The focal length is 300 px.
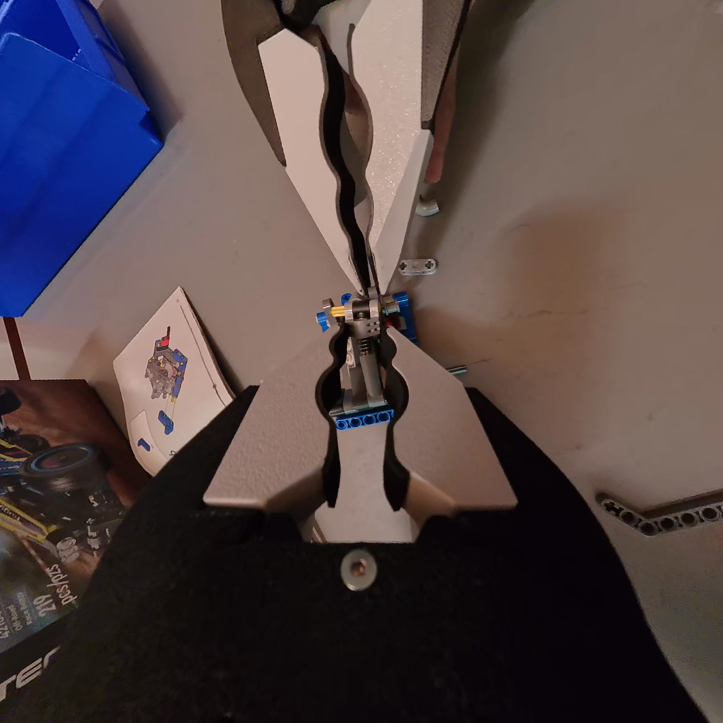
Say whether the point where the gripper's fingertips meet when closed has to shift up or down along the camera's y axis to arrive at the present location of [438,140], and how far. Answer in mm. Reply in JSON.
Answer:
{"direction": "up", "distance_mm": 92}

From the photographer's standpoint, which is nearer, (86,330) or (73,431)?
(73,431)

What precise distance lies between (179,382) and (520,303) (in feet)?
0.820

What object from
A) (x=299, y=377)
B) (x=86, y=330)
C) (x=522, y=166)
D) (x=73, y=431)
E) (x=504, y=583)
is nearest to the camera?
(x=504, y=583)

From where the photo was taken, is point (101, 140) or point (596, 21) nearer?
point (596, 21)

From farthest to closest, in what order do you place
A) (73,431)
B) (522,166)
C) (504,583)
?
1. (73,431)
2. (522,166)
3. (504,583)

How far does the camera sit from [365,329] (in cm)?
14.0

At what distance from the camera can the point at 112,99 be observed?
0.746ft

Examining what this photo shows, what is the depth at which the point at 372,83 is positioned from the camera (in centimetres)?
10.8

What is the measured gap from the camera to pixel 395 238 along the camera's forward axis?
0.427ft

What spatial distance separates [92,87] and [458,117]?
0.841ft

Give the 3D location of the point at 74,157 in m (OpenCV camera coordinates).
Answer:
(-0.231, -0.165, 0.244)

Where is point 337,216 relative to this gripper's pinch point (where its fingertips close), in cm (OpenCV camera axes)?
(-1.0, -4.8, -2.3)

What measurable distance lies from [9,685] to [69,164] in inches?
13.24

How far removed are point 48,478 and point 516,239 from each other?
0.341 m

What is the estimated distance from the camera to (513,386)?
0.557ft

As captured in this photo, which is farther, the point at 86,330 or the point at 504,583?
the point at 86,330

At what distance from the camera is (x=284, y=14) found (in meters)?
0.112

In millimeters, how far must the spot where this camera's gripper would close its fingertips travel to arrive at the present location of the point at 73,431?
260

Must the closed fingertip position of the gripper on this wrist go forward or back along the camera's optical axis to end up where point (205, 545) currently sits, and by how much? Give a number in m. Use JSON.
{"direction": "back", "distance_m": 0.096}

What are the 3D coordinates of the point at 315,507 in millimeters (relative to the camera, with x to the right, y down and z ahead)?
(-11, 35, 74)

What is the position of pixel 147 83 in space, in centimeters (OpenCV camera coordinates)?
(-20.4, -26.5, 28.9)

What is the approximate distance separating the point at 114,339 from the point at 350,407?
0.266m

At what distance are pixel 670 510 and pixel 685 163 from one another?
0.167 metres

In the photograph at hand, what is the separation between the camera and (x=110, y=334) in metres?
0.290

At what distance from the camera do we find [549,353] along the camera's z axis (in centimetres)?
16.4

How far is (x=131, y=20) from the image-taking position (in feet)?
0.988
